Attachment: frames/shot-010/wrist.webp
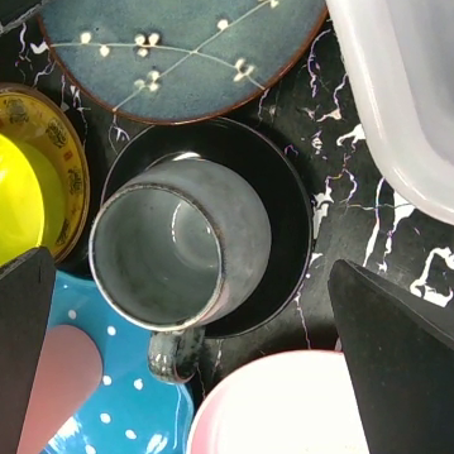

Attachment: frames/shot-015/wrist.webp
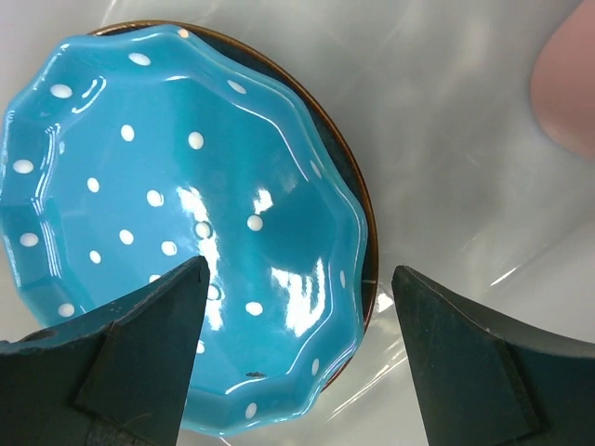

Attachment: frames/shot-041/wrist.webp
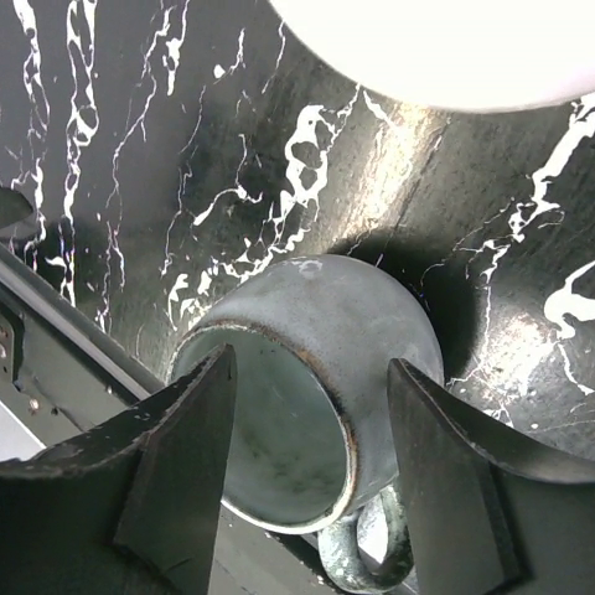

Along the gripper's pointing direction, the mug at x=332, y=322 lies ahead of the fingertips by 1.3 cm.
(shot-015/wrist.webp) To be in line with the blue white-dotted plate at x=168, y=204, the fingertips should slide 6.2 cm left.
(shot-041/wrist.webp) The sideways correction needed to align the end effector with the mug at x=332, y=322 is 0.8 cm right.
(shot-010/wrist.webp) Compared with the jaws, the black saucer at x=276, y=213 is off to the right.
